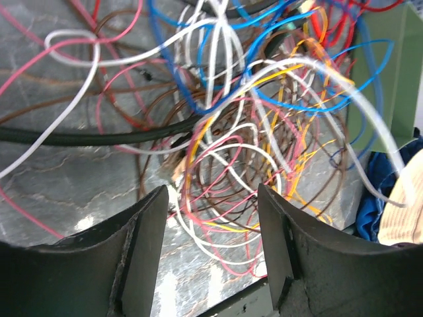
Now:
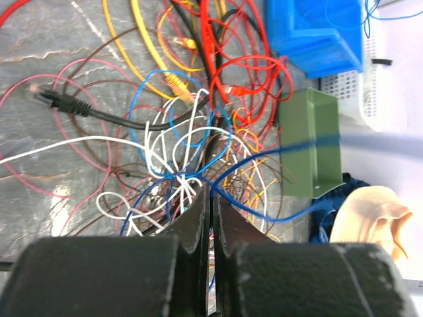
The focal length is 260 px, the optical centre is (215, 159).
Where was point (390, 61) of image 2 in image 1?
out of view
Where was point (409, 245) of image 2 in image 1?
out of view
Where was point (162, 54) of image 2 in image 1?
out of view
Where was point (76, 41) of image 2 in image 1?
out of view
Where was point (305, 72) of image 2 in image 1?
out of view
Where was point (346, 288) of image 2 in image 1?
on the gripper
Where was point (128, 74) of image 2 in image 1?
out of view
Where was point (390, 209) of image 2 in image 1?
out of view
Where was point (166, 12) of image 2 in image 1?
out of view
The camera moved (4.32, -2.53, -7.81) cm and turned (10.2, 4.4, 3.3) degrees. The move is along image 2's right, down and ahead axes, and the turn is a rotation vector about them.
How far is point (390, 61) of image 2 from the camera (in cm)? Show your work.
Same point in image 1: out of view, so can't triangulate
Depth: about 74.2 cm
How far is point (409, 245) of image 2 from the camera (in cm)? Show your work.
Same point in image 1: out of view, so can't triangulate
Depth: about 68.7 cm
